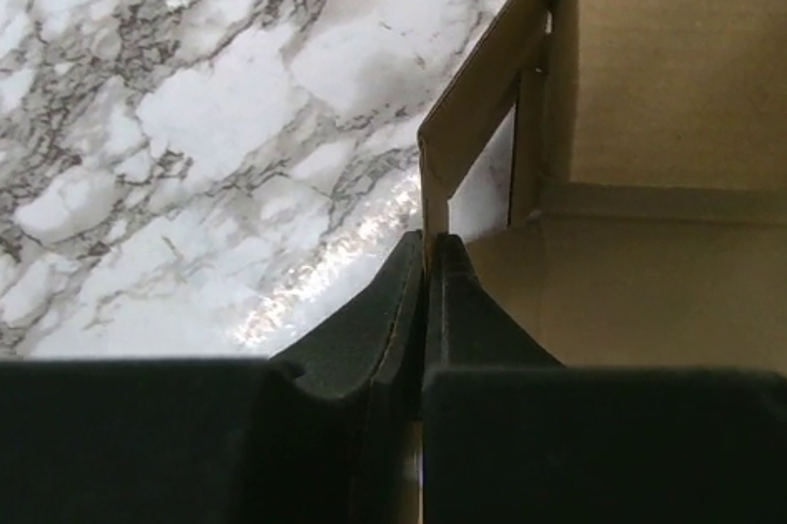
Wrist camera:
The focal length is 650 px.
Only counting the approach direction, the cardboard at pixel column 727, row 92 is forward of the fingertip plane by 1.2 cm.
With the gripper as reference, the cardboard at pixel column 727, row 92 sits to the right.
